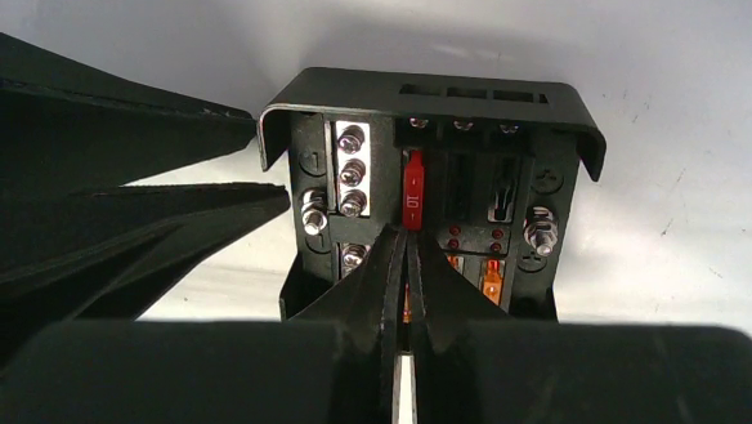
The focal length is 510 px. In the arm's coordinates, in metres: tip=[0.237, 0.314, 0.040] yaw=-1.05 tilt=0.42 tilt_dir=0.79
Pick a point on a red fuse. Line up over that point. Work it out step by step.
Red fuse: pixel (413, 174)
Where the gripper would land: (409, 190)
Offset right in the picture ≈ 0.006 m
Offset up in the picture ≈ 0.022 m
Picture right, in the arm's axes = (cos(yaw), sin(yaw)) = (cos(-1.05), sin(-1.05)) = (0.498, -0.867)
Picture up, in the arm's axes = (-sin(yaw), cos(yaw)) = (0.867, 0.498)
Move = offset right · picture right + offset up · picture up = 0.006 · (0.498, -0.867) + 0.022 · (0.867, 0.498) = (0.022, 0.006) m
Goal = tip + move = (0.237, 0.314) + (0.022, 0.006) = (0.259, 0.320) m
Distance to move = √(0.022² + 0.006²) = 0.023 m
Lined up before moving (within 0.02 m)? 0.023 ≥ 0.02, so no
